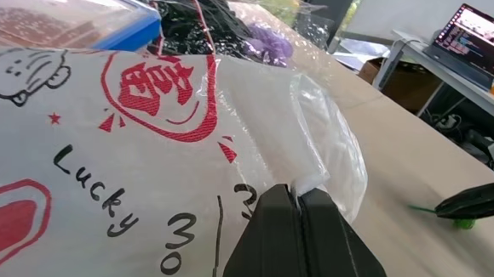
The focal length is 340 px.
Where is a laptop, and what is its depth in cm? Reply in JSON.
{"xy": [474, 44], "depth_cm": 124.8}
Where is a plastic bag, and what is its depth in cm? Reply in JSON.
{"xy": [132, 161], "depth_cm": 11.2}
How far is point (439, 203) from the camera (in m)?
0.390
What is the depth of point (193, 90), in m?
0.129
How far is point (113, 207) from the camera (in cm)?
10.3
